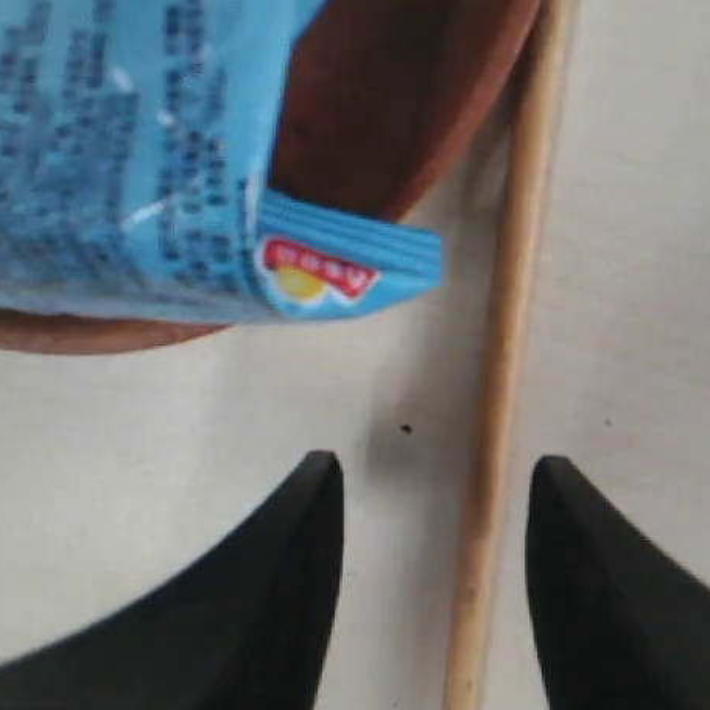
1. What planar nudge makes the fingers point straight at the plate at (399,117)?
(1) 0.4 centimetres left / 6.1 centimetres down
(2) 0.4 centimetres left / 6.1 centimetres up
2
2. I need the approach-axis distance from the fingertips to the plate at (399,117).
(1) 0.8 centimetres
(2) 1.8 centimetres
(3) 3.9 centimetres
2
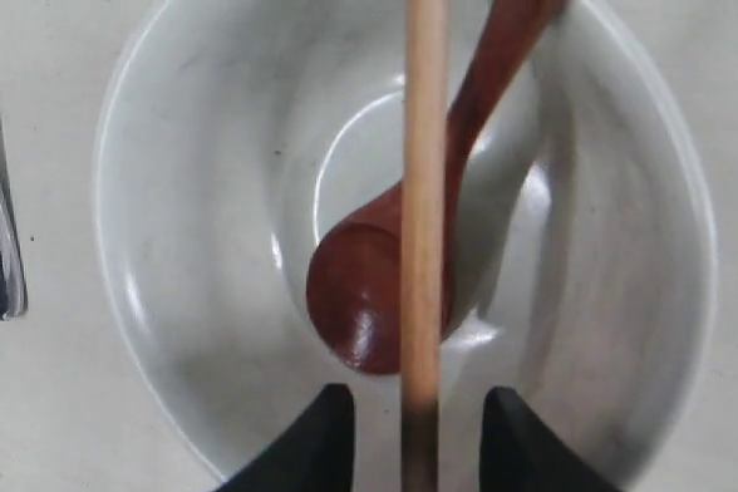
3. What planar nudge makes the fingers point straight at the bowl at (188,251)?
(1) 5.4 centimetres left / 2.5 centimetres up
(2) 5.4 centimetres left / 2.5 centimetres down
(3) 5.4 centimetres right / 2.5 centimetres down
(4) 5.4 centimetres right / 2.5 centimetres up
1
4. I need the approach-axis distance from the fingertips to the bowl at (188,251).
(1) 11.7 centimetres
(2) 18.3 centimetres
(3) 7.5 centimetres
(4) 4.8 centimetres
4
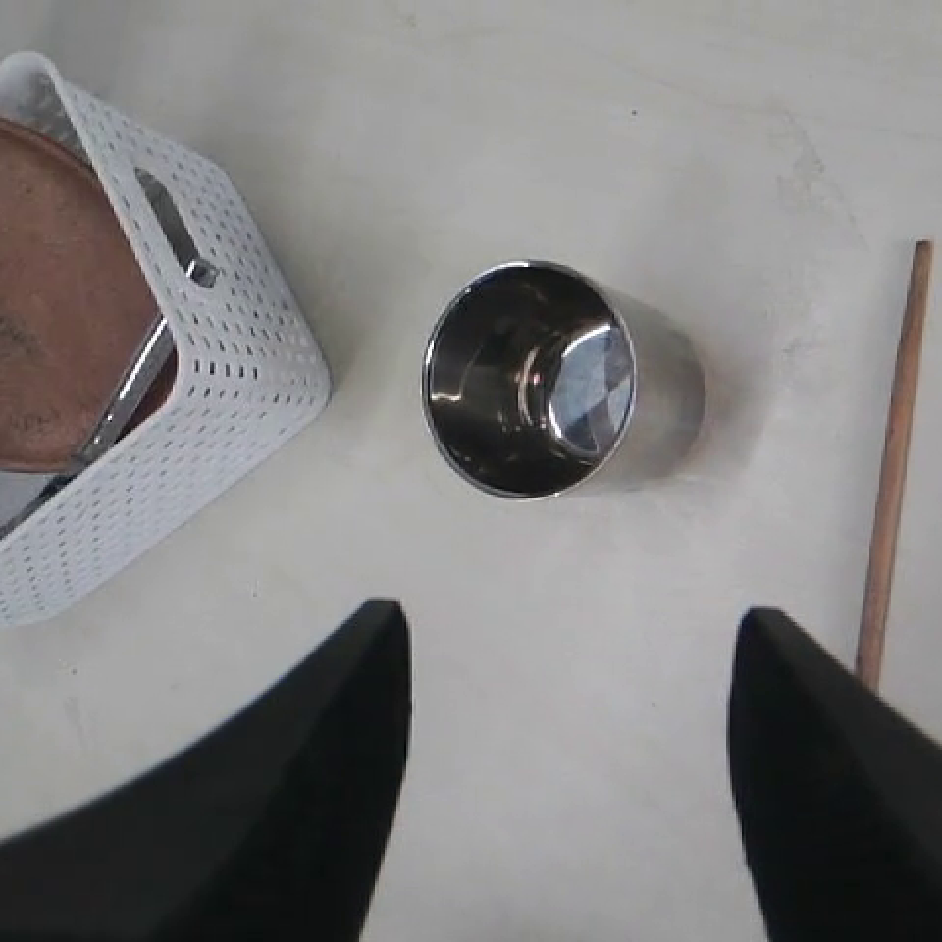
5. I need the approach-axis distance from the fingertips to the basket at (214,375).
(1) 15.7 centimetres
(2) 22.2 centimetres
2
